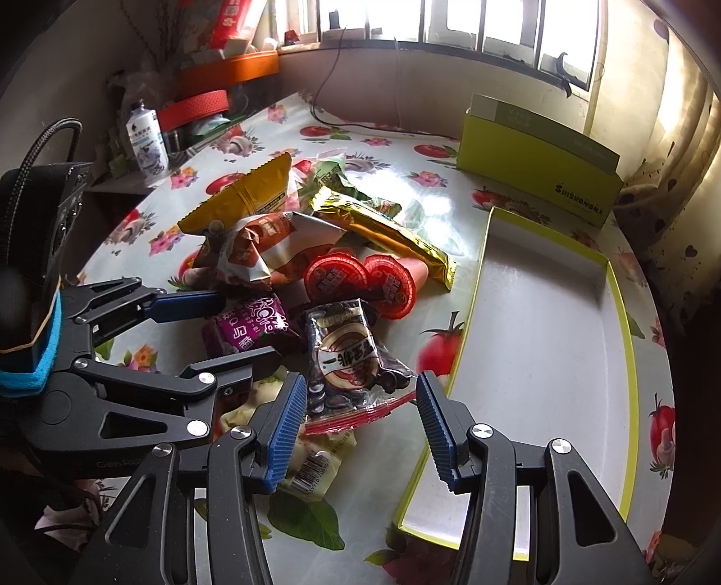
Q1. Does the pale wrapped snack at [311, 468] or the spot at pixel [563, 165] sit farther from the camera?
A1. spot at pixel [563, 165]

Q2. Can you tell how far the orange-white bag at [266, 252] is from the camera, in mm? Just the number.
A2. 180

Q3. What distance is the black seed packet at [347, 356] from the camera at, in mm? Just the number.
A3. 162

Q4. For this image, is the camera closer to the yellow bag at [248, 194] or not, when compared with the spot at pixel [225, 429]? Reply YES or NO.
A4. NO

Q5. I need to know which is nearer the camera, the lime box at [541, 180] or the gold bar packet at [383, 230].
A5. gold bar packet

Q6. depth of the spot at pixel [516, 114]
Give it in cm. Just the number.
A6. 27.3

